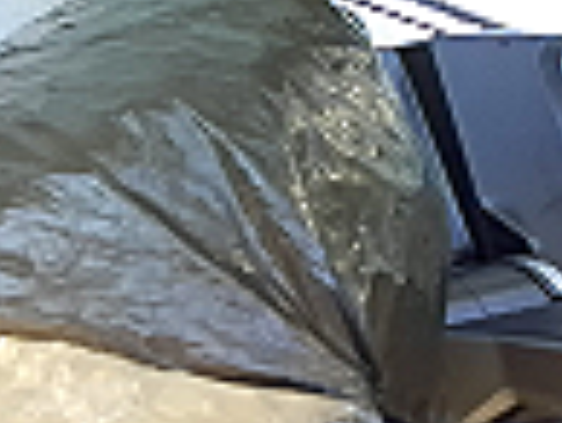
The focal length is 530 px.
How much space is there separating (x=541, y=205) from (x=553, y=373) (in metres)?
0.34

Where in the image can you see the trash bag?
[165, 182]

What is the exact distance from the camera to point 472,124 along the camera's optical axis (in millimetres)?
542

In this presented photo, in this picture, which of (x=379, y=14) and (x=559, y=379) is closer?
(x=559, y=379)

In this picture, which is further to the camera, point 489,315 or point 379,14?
point 379,14

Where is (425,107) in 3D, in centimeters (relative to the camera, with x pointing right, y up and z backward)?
(15.5, 11.2, -56.4)

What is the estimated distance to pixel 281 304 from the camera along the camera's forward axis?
12.7 centimetres

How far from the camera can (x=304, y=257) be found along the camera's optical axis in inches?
5.30

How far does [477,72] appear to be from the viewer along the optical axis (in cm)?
56.2

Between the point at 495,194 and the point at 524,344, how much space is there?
0.30 metres

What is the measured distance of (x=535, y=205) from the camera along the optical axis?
1.759 feet

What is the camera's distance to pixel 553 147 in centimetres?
56.0

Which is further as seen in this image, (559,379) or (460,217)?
(460,217)

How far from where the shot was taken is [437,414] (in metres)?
0.27

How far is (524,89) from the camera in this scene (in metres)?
0.57

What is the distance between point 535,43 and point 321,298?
0.58 meters

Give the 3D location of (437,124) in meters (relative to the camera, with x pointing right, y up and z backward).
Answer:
(0.164, 0.092, -0.553)

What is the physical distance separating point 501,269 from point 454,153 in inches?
5.95
